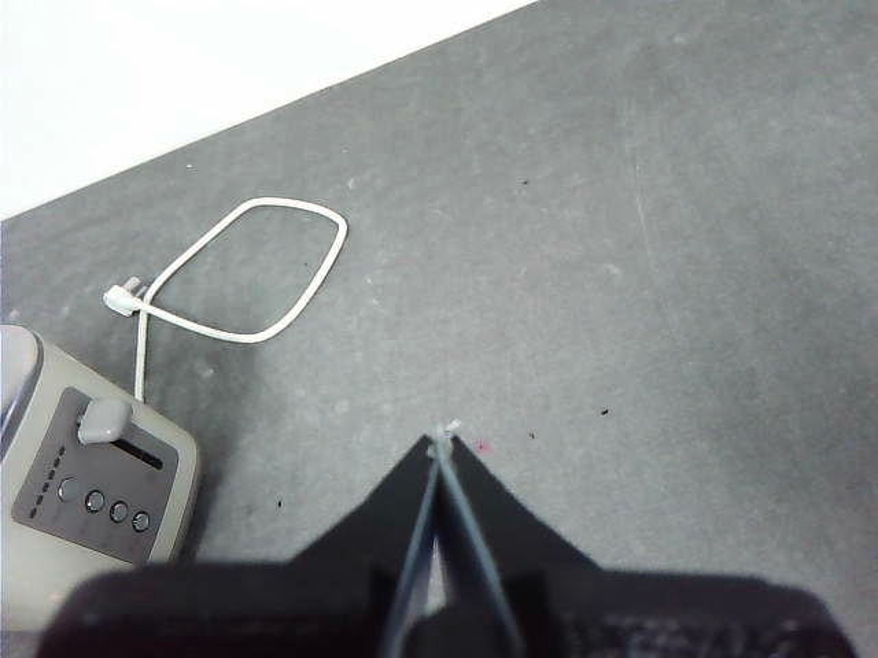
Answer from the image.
Work out how far the gripper fingertips are from the lever near (x=104, y=420). Give it in centimetres. Answer in JSON.
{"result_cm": 31.4}

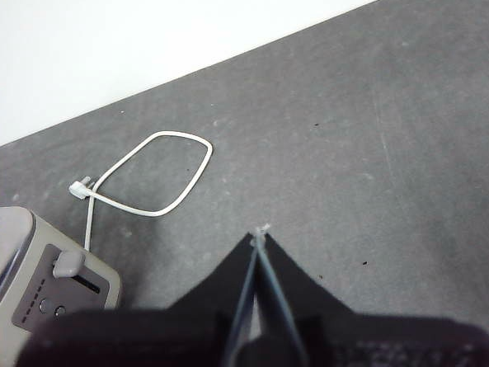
Work out how far the gripper fingertips are from the toaster near (x=44, y=276). Give it in centimetres. Answer in JSON.
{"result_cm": 33.0}

